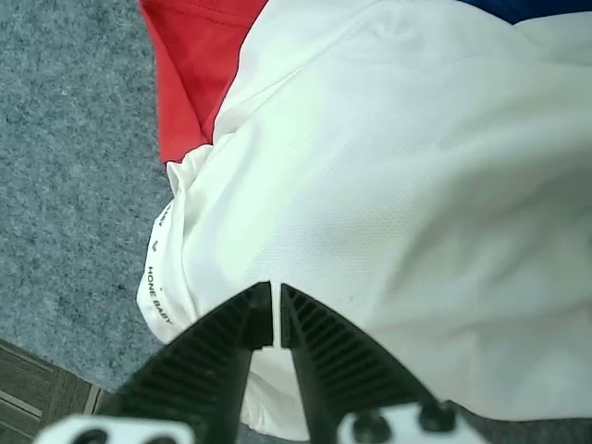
Query: Length of the straight line joining the point at (556, 215) and the point at (65, 384) (cm)?
Result: 132.3 cm
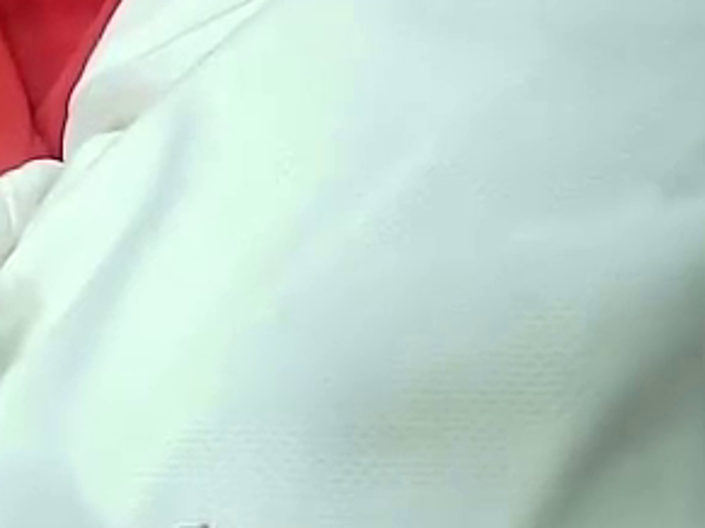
Query: Length of the straight line joining the point at (148, 432) and the point at (689, 454) (cm)?
Result: 7.4 cm
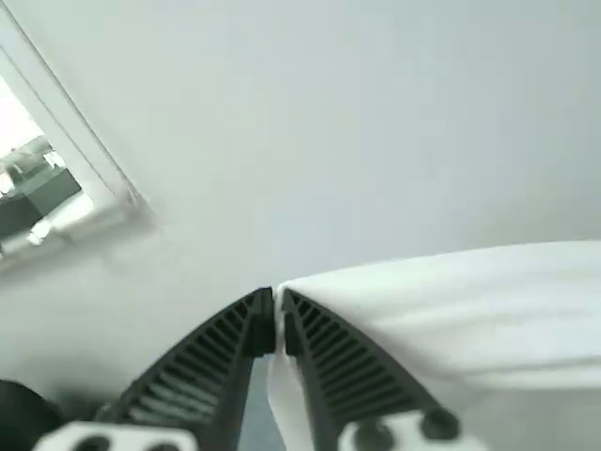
Query: Length of the straight line joining the point at (248, 53) and the point at (248, 115) (cm)?
Result: 6.5 cm
